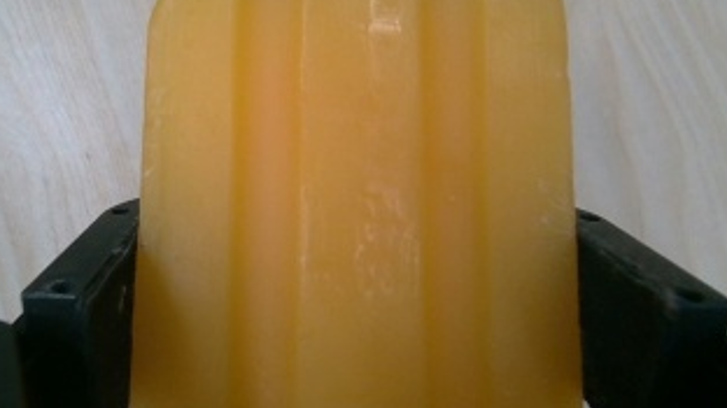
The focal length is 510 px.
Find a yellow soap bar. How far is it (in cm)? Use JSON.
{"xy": [355, 292], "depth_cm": 7.3}
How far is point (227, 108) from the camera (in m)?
0.078
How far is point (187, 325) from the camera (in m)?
0.075
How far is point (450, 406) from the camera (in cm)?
7.4
